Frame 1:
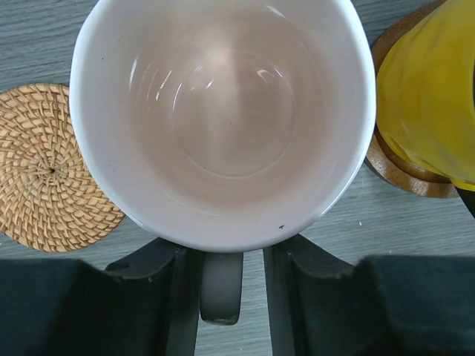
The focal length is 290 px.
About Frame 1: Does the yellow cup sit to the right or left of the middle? right
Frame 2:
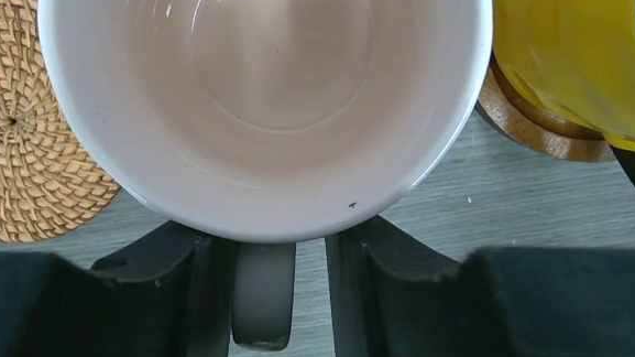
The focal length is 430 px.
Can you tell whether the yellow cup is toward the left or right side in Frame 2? right
